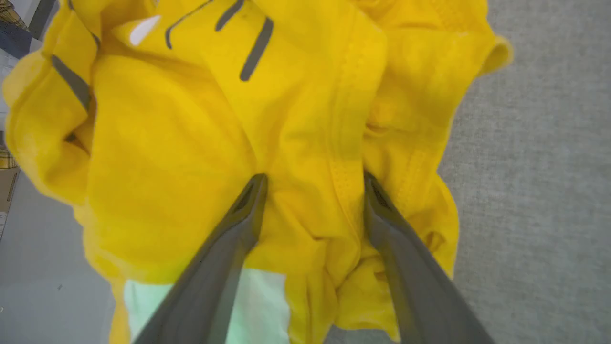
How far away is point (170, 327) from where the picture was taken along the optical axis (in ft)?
0.169

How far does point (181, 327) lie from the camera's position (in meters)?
0.052
